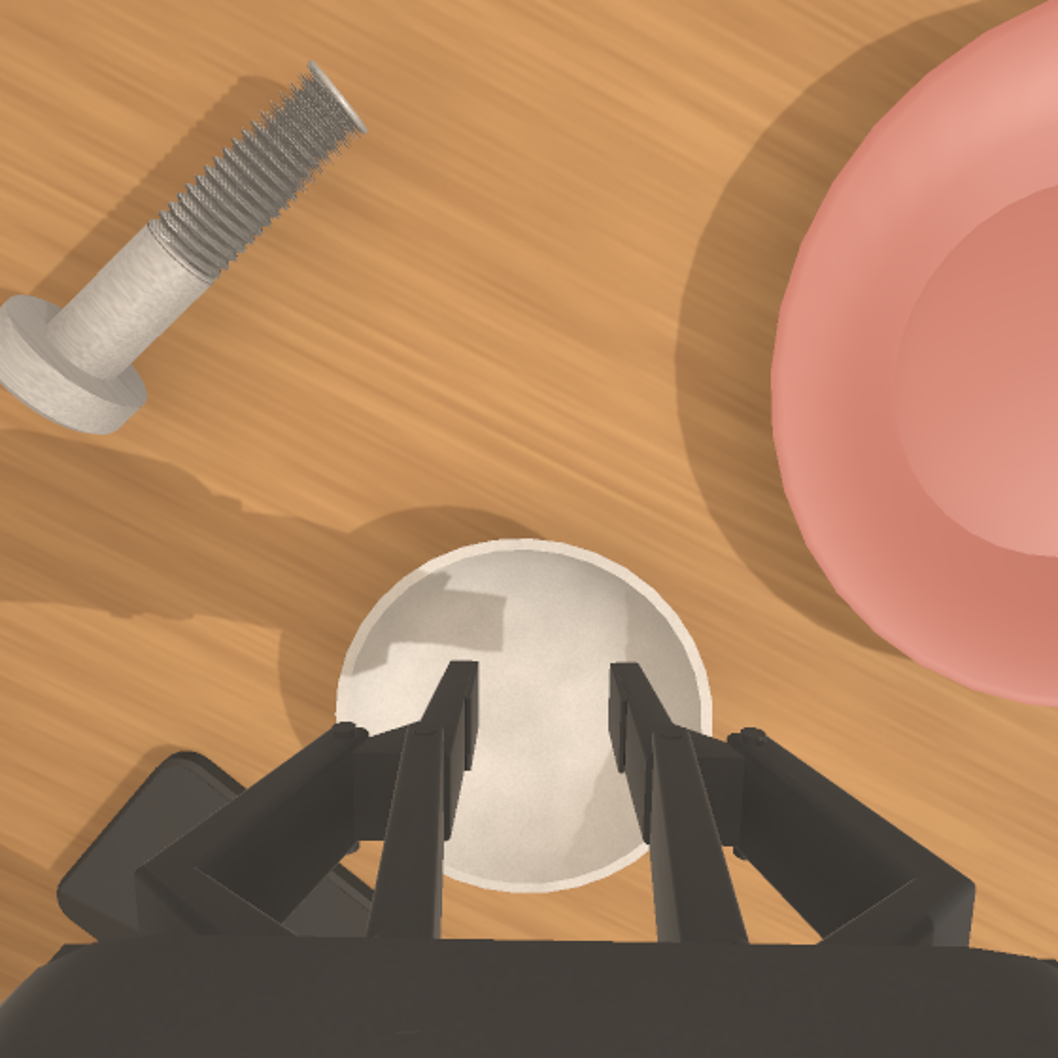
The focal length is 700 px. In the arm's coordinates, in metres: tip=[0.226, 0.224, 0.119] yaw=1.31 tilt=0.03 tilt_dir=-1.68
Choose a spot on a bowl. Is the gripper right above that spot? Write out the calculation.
Bowl: at (531, 699)
Where the gripper would land: (545, 646)
Error right in the picture ≈ -0.004 m
Error up in the picture ≈ -0.017 m
Picture right, in the arm's axes = (cos(yaw), sin(yaw)) = (cos(1.31), sin(1.31)) = (0.258, 0.966)
Picture up, in the arm's axes = (-sin(yaw), cos(yaw)) = (-0.966, 0.258)
Move = error right × picture right + error up × picture up = -0.004 × (0.258, 0.966) + (-0.017) × (-0.966, 0.258) = (0.015, -0.008) m
Target = tip + move = (0.226, 0.224) + (0.015, -0.008) = (0.241, 0.216) m
Distance to move = √(0.015² + (-0.008)²) = 0.017 m
Lined up (within 0.02 m)? 0.017 < 0.02, so yes
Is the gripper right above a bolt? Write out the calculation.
Bolt: at (165, 267)
Where the gripper would land: (545, 646)
Error right in the picture ≈ -0.095 m
Error up in the picture ≈ 0.104 m
Picture right, in the arm's axes = (cos(yaw), sin(yaw)) = (cos(1.31), sin(1.31)) = (0.258, 0.966)
Picture up, in the arm's axes = (-sin(yaw), cos(yaw)) = (-0.966, 0.258)
Move = error right × picture right + error up × picture up = -0.095 × (0.258, 0.966) + 0.104 × (-0.966, 0.258) = (-0.125, -0.065) m
Target = tip + move = (0.226, 0.224) + (-0.125, -0.065) = (0.101, 0.159) m
Distance to move = √((-0.125)² + (-0.065)²) = 0.141 m
Lined up (within 0.02 m)? 0.141 ≥ 0.02, so no
